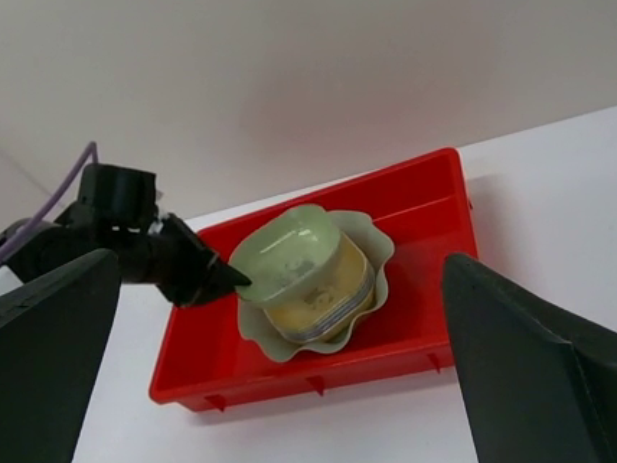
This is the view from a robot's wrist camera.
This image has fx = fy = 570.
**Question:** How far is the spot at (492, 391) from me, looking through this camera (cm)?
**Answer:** 11.2 cm

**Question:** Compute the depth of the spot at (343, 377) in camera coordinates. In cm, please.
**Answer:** 65.9 cm

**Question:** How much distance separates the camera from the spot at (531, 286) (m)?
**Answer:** 0.652 m

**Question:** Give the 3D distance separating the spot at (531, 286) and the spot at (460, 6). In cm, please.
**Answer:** 34.5 cm

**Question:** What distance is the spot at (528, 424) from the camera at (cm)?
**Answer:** 9.6 cm

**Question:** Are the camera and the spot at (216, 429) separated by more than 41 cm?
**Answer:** yes

